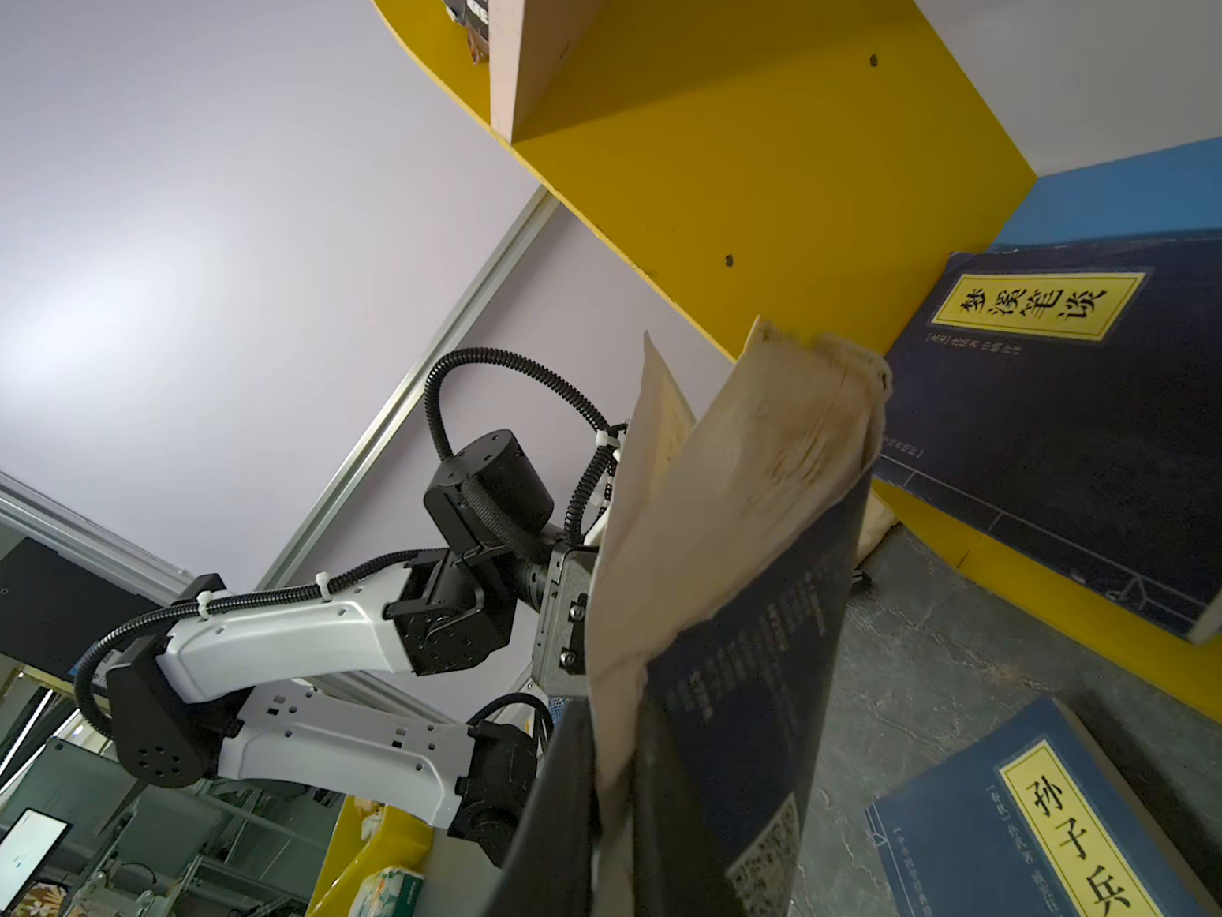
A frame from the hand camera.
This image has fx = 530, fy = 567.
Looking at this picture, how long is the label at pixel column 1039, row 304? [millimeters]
86

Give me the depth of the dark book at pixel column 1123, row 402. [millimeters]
200

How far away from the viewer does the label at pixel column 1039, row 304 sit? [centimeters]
25.2

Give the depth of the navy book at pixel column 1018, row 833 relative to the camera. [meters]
0.263

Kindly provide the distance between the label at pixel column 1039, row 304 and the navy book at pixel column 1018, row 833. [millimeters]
244

